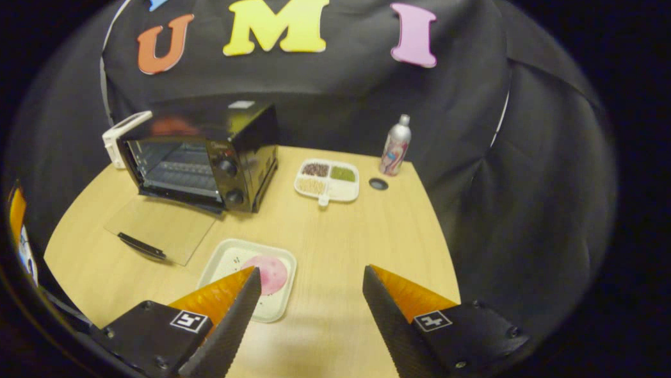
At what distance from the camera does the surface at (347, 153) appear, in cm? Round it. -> 74 cm
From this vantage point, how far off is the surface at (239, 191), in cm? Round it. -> 35 cm
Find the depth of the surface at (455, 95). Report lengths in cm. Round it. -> 57 cm
